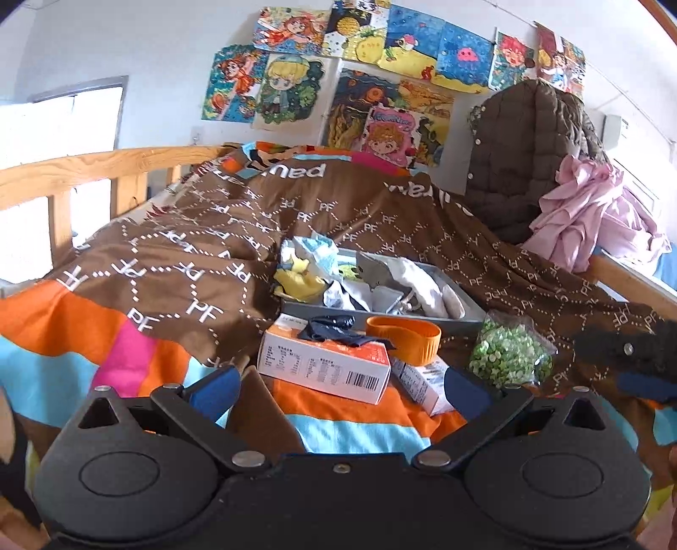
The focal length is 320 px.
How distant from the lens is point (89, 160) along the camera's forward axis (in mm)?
362

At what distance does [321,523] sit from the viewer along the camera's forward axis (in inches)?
1.68

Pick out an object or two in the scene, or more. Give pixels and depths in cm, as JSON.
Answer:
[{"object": "grey tray", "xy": [383, 315], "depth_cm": 44.3}]

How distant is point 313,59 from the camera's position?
108.3 cm

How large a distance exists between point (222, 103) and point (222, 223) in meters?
0.966

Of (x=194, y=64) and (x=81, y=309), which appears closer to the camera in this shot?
(x=81, y=309)

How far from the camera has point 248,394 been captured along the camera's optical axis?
265 mm

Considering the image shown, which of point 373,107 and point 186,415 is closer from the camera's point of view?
point 186,415

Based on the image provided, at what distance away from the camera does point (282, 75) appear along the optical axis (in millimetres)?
1110

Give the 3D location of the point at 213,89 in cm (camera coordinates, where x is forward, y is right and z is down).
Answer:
(111.0, -57.2, -89.5)

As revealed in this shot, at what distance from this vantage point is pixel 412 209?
0.866 meters

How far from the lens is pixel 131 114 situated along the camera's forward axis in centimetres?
110.6

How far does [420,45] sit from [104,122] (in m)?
1.582

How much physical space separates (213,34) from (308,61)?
49.1 centimetres

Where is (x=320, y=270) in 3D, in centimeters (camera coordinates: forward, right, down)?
(42.7, -3.0, -2.9)

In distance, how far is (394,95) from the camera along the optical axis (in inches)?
45.89

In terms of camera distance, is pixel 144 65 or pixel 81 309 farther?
pixel 144 65

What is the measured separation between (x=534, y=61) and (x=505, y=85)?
0.273 metres
